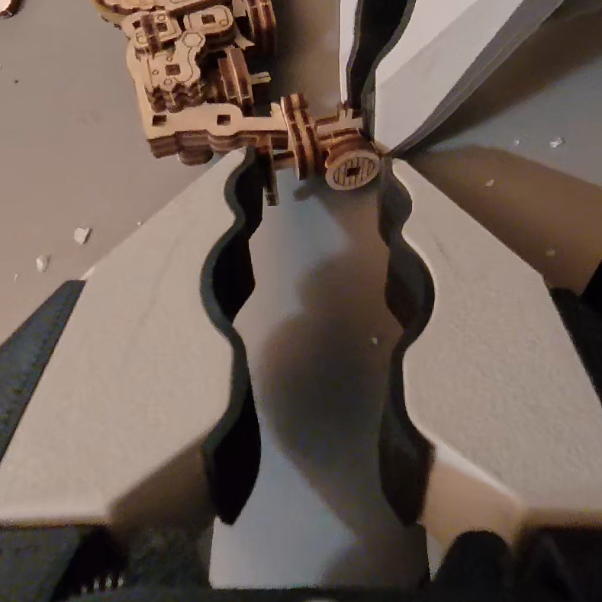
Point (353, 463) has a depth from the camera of 144 millimetres.
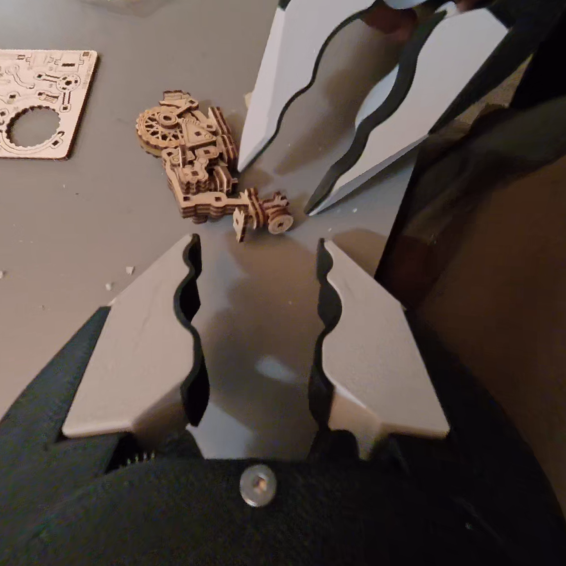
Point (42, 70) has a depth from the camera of 197 millimetres.
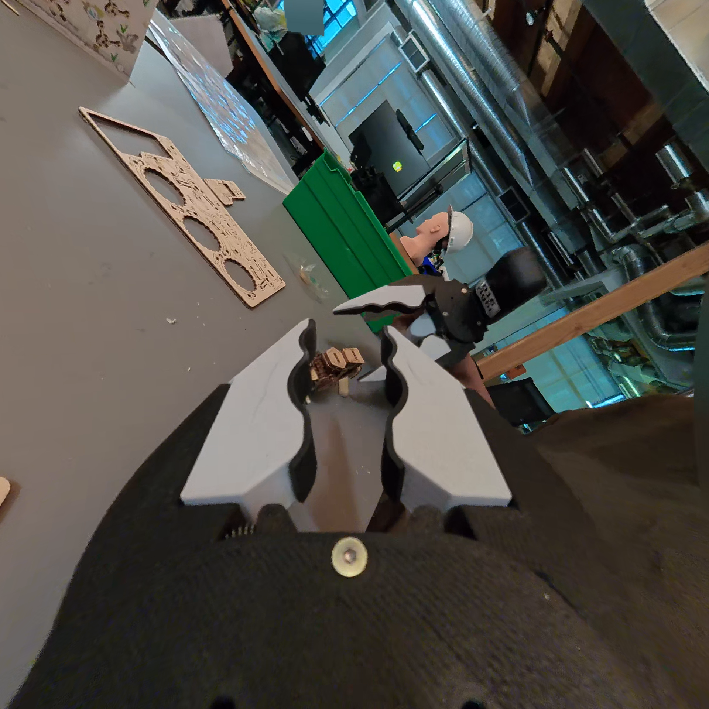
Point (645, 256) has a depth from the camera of 3165 millimetres.
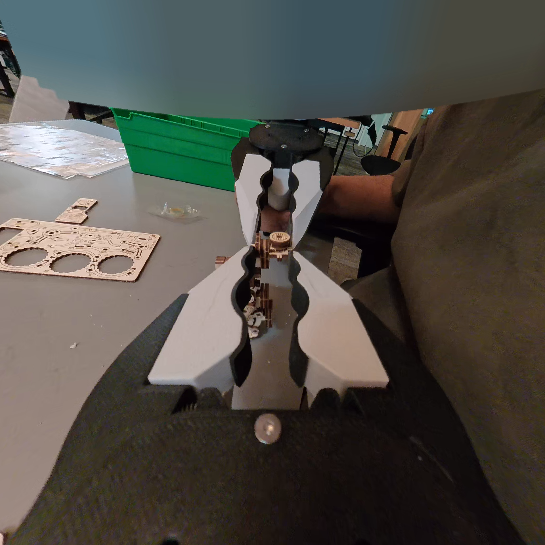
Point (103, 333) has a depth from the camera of 192 millimetres.
